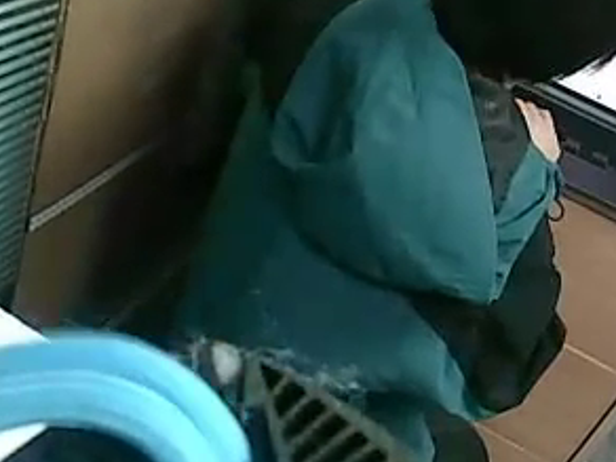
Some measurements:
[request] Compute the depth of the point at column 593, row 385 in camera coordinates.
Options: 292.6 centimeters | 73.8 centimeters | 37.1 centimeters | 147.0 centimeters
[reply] 147.0 centimeters
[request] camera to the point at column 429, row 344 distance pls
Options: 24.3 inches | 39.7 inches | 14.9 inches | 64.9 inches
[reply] 39.7 inches
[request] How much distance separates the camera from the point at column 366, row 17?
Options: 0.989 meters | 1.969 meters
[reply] 0.989 meters
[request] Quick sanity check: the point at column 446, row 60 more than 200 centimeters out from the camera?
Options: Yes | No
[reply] No
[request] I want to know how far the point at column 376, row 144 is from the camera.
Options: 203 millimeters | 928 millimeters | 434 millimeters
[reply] 928 millimeters
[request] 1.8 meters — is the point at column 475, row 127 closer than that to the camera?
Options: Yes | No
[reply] Yes
